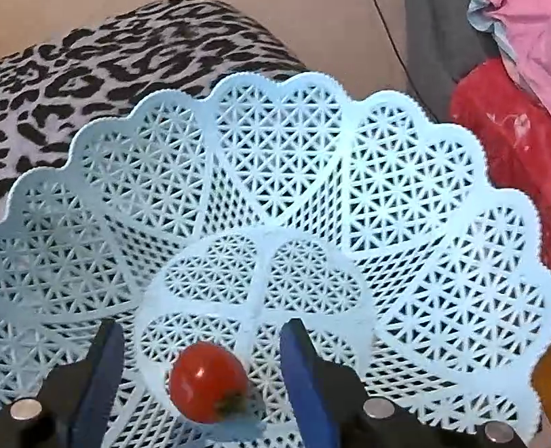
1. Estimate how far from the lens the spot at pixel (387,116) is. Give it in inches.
7.7 in
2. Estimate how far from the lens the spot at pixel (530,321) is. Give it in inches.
4.7 in
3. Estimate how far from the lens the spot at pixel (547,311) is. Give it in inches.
4.5 in
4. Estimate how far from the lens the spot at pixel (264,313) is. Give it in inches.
6.9 in
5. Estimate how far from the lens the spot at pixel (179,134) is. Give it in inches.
8.3 in
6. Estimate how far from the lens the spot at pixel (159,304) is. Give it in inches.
7.2 in
